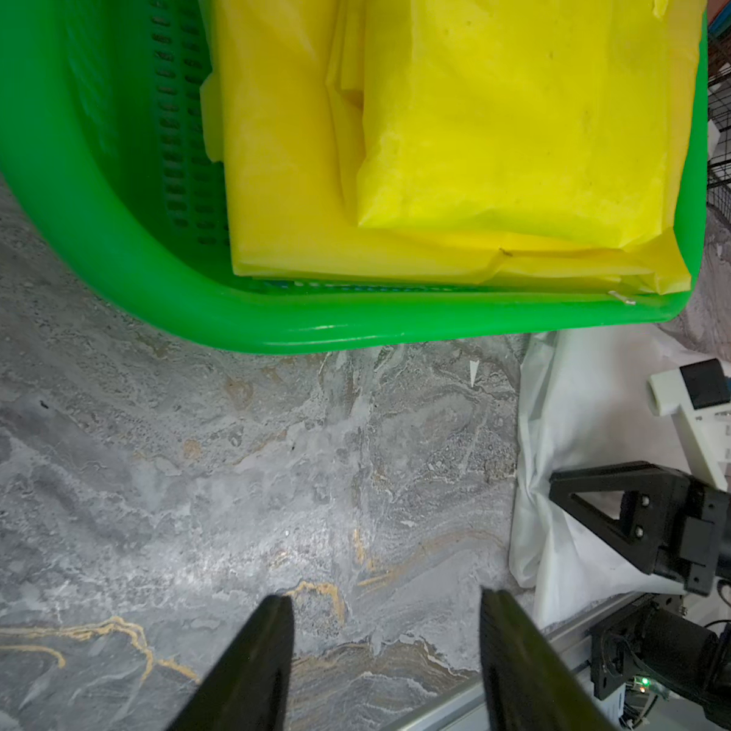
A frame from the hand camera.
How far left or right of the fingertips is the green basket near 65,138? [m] left 0.070 m
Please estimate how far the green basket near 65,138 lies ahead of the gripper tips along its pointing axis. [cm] ~3.8 cm
